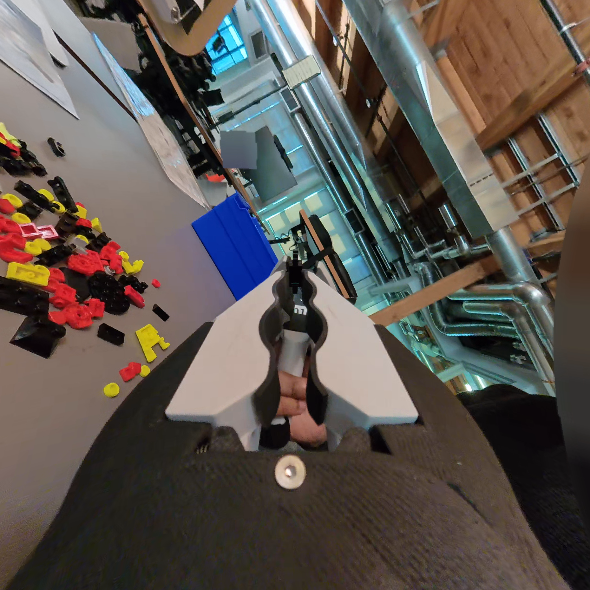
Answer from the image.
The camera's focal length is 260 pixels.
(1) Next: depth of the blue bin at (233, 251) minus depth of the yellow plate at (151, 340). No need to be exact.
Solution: 27cm
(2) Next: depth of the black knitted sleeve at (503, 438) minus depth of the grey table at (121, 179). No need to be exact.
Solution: -4cm
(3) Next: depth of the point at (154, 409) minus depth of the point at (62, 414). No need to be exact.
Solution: -5cm
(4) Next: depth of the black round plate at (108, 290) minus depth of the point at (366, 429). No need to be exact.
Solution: 12cm
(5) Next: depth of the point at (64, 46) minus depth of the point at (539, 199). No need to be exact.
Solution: -213cm
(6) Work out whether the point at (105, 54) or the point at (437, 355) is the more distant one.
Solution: the point at (437, 355)
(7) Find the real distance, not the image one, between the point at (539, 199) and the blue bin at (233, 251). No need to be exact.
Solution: 326cm
